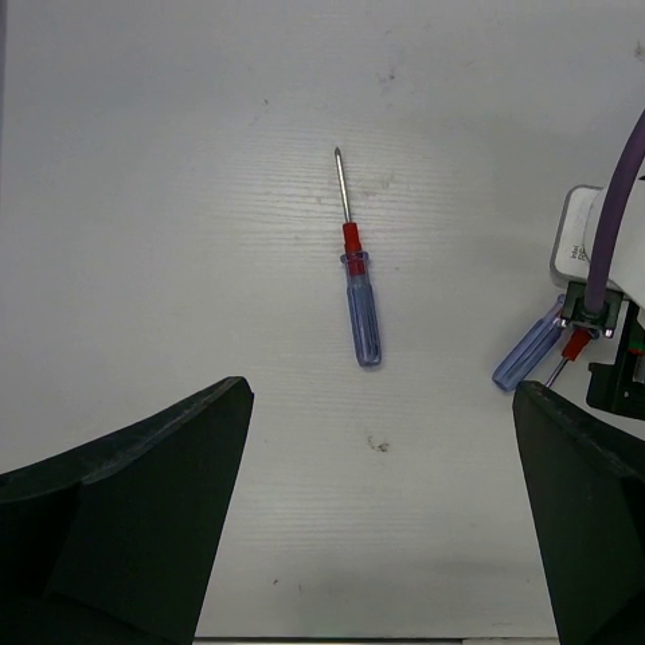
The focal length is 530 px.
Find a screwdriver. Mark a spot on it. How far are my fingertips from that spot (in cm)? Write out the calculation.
Where the fingertips would meet: pixel (380, 391), depth ~ 14.9 cm
Screwdriver: pixel (356, 258), depth ~ 36.8 cm
Forward = object depth - fingertip depth = 36.8 - 14.9 = 21.9 cm
Right of the fingertips ~ -2.5 cm
Down from the fingertips ~ -6.8 cm
Distance = sqrt(forward**2 + right**2 + down**2) = sqrt(21.9**2 + (-2.5)**2 + (-6.8)**2) = 23.1 cm
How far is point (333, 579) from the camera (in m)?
0.373
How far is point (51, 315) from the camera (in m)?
0.374
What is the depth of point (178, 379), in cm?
37.5
